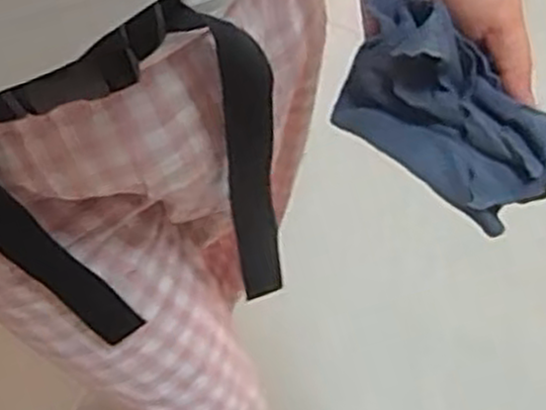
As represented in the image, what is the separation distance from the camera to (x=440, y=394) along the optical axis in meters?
1.261

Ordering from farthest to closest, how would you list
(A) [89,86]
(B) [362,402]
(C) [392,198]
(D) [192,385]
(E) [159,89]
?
(C) [392,198], (B) [362,402], (D) [192,385], (E) [159,89], (A) [89,86]

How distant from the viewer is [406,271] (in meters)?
1.324

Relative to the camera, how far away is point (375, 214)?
1339 millimetres

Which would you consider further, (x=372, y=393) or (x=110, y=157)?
(x=372, y=393)

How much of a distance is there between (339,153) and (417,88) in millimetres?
936

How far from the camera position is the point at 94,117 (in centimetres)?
40.5

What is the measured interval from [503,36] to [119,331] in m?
0.318

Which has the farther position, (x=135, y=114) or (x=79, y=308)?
(x=79, y=308)

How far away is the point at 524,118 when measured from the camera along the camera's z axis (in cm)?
40.1

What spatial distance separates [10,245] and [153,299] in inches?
6.09

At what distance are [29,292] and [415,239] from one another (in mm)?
922

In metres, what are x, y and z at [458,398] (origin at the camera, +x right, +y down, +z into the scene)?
(0.300, 0.313, 1.266)

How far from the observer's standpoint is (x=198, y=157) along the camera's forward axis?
46.0 centimetres

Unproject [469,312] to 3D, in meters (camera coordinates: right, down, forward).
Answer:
(0.326, 0.180, 1.322)

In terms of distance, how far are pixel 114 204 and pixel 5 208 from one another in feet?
0.366

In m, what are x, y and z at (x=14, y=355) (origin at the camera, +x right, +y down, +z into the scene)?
(-0.414, 0.238, 1.217)

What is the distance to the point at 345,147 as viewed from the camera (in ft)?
4.430

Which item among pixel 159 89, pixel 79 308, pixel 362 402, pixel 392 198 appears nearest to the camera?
pixel 159 89

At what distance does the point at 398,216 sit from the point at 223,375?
2.458ft

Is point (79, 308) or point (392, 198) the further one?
point (392, 198)

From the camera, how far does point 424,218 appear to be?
135.2 centimetres

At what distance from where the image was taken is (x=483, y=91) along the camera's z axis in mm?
411
